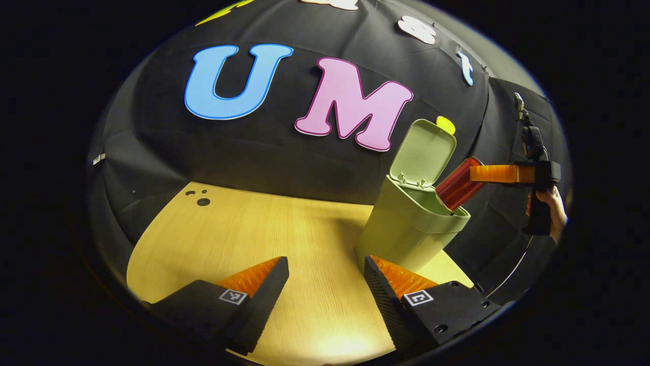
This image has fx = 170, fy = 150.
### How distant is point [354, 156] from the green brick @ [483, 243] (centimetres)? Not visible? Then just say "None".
None

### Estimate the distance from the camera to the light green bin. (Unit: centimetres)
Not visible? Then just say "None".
Somewhere near 29.6 cm.

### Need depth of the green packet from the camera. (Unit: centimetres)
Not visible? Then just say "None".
None

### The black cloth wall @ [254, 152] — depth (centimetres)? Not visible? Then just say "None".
That's 50.5 cm.

